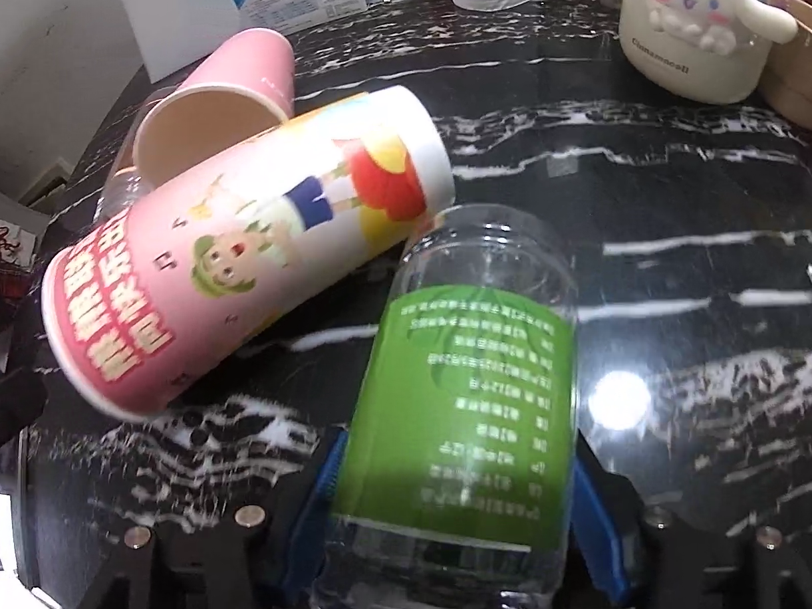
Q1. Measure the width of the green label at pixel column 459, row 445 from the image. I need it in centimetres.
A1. Roughly 5.0 centimetres

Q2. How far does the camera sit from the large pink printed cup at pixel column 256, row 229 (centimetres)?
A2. Roughly 12.0 centimetres

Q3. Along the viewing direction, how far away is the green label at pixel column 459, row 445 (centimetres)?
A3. Roughly 7.9 centimetres

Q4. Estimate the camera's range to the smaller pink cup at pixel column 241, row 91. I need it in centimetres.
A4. Roughly 14.0 centimetres

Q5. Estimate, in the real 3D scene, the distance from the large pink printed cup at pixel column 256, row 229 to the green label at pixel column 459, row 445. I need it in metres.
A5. Roughly 0.095 metres

